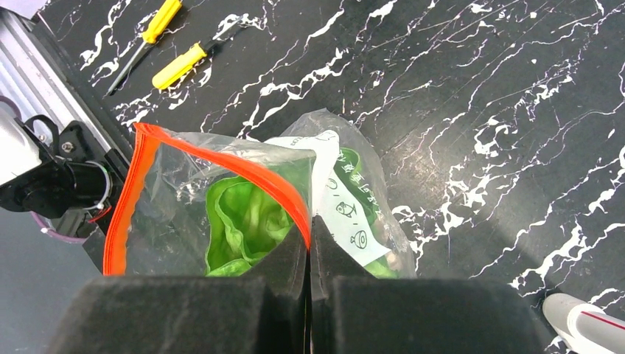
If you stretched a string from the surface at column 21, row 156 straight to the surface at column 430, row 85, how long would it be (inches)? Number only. 16.5
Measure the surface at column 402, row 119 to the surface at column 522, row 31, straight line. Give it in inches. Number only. 6.0
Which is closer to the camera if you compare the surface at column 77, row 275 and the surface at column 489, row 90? surface at column 489, row 90
